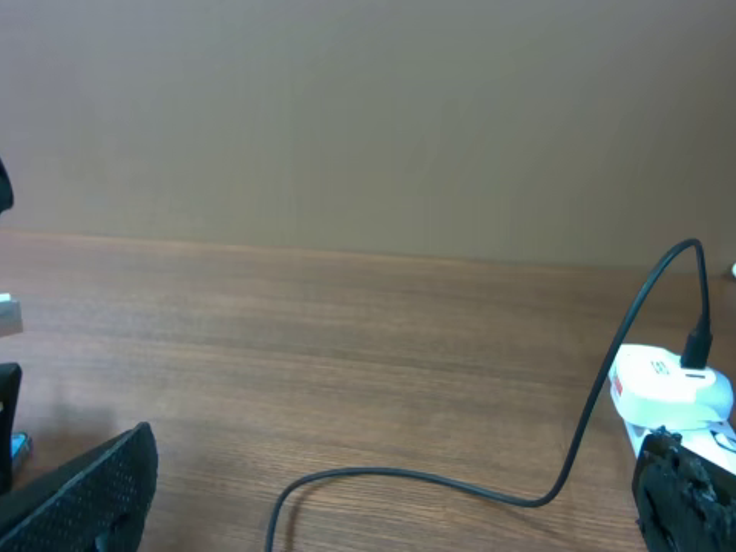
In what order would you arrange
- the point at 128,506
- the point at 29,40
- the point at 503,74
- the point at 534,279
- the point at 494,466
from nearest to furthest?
the point at 128,506 → the point at 494,466 → the point at 503,74 → the point at 534,279 → the point at 29,40

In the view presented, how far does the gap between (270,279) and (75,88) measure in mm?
338

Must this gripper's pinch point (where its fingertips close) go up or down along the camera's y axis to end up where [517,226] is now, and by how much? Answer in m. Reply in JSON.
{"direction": "up", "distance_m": 0.094}

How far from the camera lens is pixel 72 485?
7.4 centimetres

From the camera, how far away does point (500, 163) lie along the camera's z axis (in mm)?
560

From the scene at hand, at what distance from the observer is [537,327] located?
474 millimetres

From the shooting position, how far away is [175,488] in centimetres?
31.4

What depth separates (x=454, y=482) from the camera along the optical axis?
0.309 m

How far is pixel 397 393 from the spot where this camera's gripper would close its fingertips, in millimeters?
302

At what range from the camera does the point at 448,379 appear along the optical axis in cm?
40.6

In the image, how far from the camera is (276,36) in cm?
54.5

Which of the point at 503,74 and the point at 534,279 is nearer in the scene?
the point at 503,74

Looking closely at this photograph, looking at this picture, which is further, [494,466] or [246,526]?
[494,466]

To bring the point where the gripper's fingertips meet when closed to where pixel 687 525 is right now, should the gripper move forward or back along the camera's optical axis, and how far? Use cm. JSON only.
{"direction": "back", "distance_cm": 1.8}

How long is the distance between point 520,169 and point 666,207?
0.172 meters

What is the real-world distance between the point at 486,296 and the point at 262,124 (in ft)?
1.074

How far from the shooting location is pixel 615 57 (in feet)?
1.608

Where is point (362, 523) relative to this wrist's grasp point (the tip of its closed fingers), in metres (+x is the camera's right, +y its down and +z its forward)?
(-0.008, 0.108, 0.192)

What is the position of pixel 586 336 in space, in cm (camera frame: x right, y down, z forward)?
(20.7, 5.7, 45.8)

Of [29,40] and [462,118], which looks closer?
[462,118]

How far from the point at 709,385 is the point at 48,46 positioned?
0.743m

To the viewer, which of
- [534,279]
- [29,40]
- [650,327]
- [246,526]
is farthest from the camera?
[29,40]

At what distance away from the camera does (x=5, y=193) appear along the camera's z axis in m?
0.281

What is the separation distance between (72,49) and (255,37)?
22.6cm

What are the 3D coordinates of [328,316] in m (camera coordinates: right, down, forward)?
(-0.038, 0.040, 0.499)

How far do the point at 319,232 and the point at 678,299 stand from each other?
0.424 meters

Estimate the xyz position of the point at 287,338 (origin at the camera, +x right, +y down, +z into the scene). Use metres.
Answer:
(-0.074, 0.057, 0.466)
